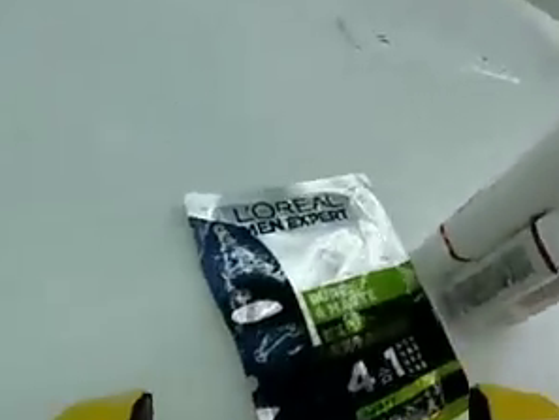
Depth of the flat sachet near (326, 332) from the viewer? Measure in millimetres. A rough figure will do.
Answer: ~180 mm.
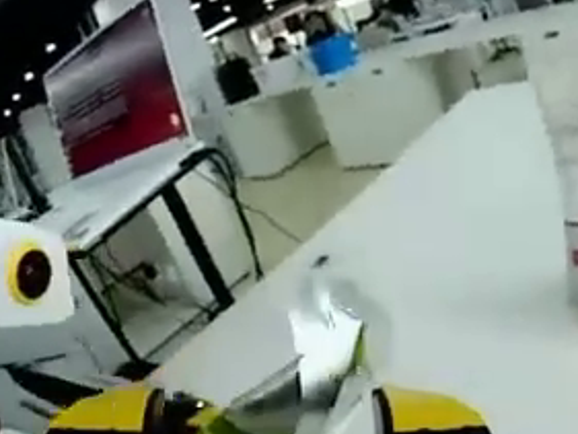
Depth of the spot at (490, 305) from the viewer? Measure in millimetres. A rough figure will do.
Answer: ~369 mm.
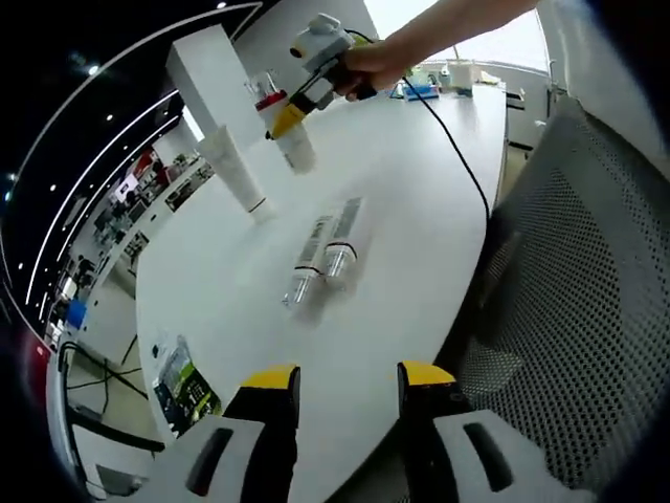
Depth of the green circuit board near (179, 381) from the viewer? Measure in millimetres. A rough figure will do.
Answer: ~199 mm.
